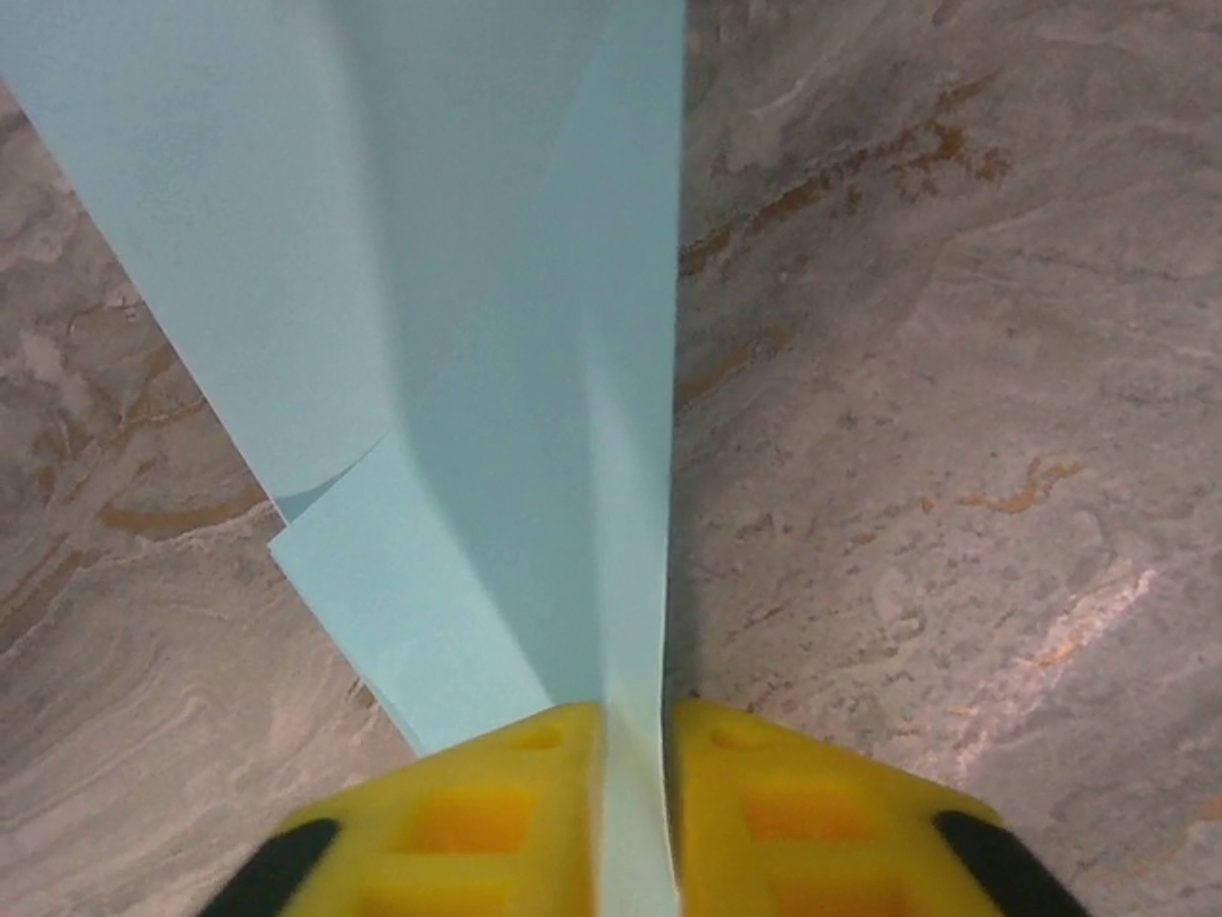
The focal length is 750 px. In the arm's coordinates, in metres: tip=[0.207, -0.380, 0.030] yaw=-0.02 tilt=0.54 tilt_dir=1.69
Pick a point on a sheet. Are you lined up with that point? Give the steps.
Sheet: pixel (478, 344)
Going straight down, the gripper lands at: (637, 721)
Error right in the image ≈ -0.022 m
Error up in the image ≈ 0.054 m
Image right, in the arm's axes = (cos(yaw), sin(yaw)) = (cos(-0.02), sin(-0.02)) = (1.000, -0.020)
Image up, in the arm's axes = (-sin(yaw), cos(yaw)) = (0.020, 1.000)
Move = error right * image right + error up * image up = -0.022 * (1.000, -0.020) + 0.054 * (0.020, 1.000) = (-0.021, 0.054) m
Goal = tip + move = (0.207, -0.380) + (-0.021, 0.054) = (0.186, -0.326) m
Length of the move = sqrt((-0.021)^2 + 0.054^2) = 0.058 m
Lined up (within 0.02 m)? 0.058 >= 0.02, so no
